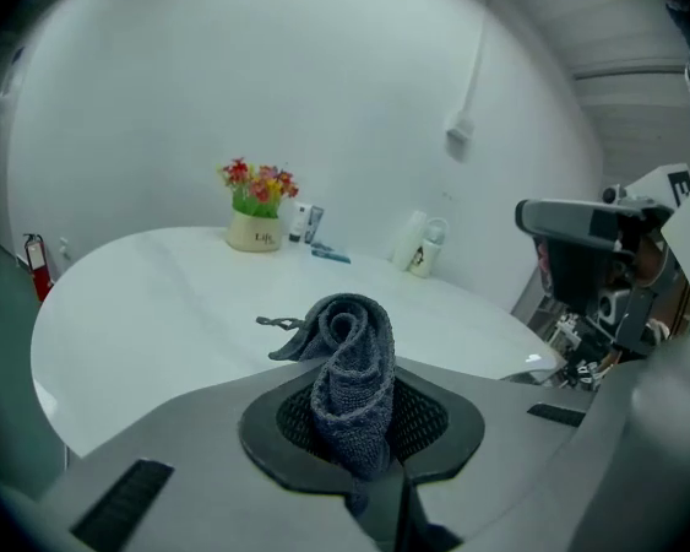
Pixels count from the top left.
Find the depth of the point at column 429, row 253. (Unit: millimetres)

592 millimetres.

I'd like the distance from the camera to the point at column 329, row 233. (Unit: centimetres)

61.1 centimetres.

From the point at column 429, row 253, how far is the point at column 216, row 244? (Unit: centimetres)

61.4 centimetres.

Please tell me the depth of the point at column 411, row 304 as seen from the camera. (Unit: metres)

0.407 metres.

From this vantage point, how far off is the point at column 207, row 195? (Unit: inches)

19.2 inches.

